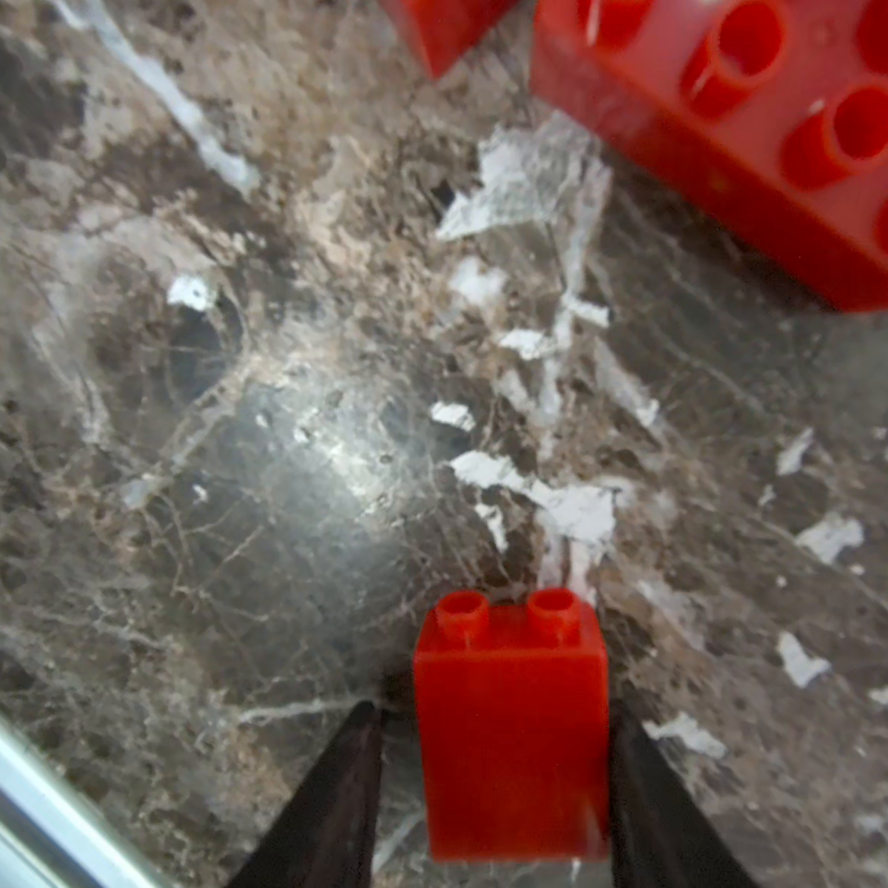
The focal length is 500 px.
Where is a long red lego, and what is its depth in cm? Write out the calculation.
Position in the image: (509, 664)
Edges: (418, 727), (608, 722)
Apparent size = √((608 - 418)² + (727 - 722)²) = 190 px
Physical size ≈ 3.2 cm
Distance = focal length × physical size / apparent size = 500 × 3.2 / 190 = 8.4 cm
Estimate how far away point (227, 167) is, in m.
0.083
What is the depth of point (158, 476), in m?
0.094
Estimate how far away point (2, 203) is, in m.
0.086
